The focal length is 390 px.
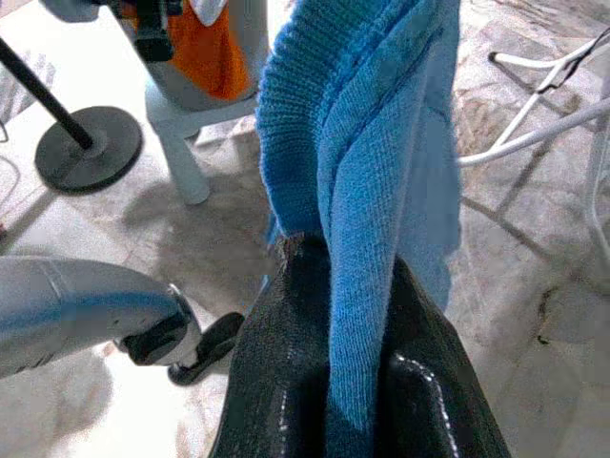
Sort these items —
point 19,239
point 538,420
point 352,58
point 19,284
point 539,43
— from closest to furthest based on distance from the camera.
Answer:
point 352,58, point 19,284, point 538,420, point 19,239, point 539,43

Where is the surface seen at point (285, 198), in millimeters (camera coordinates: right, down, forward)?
(-4, -5, 78)

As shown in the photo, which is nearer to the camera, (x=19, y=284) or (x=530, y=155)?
(x=19, y=284)

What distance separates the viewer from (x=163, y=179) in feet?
3.30

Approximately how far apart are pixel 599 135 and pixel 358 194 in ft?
2.76

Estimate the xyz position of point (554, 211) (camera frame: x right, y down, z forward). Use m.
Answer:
(0.597, -0.031, 0.919)

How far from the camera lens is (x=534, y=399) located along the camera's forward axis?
75.4cm

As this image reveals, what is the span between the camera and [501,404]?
75.1 cm

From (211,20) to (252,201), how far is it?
20.38 inches

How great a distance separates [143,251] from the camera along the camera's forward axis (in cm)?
91.7

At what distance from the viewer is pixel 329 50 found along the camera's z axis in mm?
62

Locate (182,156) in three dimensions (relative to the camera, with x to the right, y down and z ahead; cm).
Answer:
(-26.9, -15.1, 84.9)

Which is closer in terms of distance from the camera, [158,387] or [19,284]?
[19,284]

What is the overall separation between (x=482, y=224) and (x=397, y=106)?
3.090 ft

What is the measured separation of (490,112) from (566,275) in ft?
1.56

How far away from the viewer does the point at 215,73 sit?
0.59 metres

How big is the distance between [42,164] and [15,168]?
96mm

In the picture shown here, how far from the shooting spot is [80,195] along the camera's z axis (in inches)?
39.27

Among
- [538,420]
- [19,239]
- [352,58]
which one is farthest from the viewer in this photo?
[19,239]

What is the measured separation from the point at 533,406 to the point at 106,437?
0.83 meters

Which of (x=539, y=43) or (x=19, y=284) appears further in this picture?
(x=539, y=43)

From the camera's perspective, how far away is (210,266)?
89.2cm

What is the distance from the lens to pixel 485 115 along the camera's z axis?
1.05m
